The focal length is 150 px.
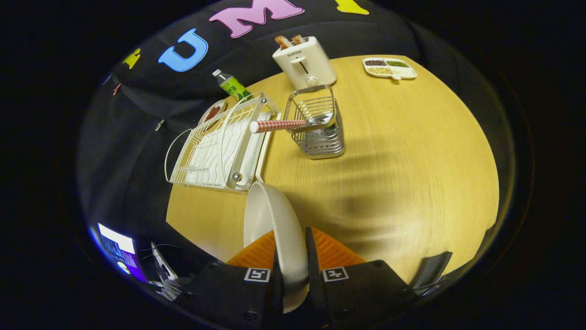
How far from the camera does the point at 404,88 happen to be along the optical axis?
9.49 inches

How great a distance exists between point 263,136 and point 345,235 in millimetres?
293

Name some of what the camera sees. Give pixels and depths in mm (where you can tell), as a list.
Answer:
- small dish [213,112]: 590 mm
- rack [219,146]
- spoon [285,124]: 186 mm
- toaster [304,62]: 264 mm
- wire basket [318,126]
- bottle [230,85]: 392 mm

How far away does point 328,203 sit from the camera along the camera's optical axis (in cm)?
22.9

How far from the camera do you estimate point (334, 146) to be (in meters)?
0.241

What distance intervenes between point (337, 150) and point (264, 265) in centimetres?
21.9

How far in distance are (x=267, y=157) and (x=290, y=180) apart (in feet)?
0.307

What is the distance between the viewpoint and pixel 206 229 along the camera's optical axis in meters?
0.335

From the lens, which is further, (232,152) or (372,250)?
(232,152)

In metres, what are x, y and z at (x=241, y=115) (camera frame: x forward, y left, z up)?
(0.447, 0.190, 0.214)

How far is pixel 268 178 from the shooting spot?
306 mm

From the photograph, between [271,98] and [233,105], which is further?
[233,105]

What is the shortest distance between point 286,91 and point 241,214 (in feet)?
1.426

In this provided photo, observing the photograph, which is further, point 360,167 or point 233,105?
point 233,105

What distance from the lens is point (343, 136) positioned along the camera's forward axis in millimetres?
267

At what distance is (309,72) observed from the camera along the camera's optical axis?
0.975 feet

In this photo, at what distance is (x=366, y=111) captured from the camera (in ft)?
0.879

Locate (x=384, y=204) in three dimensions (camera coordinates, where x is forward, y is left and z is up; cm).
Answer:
(18.9, -12.8, -5.5)
